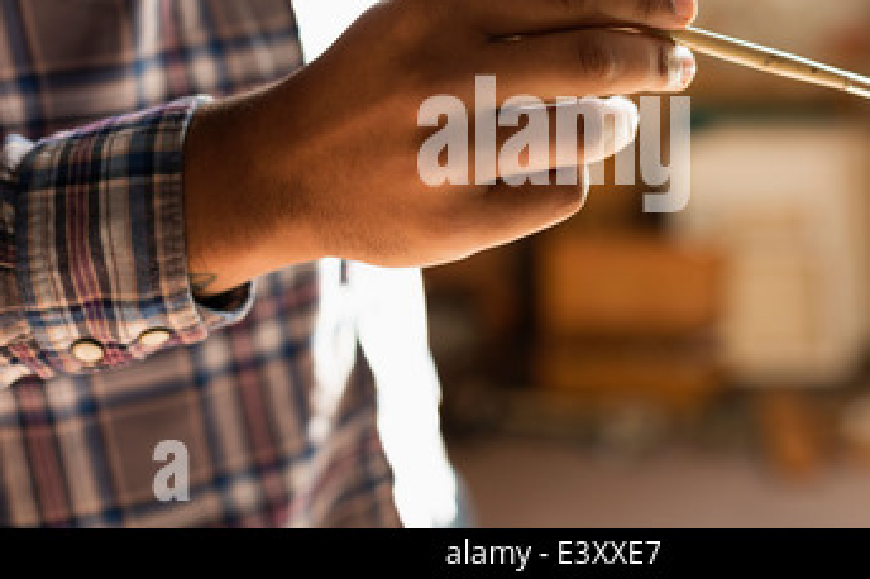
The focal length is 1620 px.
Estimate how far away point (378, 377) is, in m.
0.707
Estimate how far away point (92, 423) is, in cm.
65.3
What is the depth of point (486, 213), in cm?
51.1
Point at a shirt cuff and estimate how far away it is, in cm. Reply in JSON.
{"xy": [110, 246], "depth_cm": 53.2}
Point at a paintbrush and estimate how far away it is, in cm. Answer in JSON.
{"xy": [679, 36], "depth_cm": 54.2}
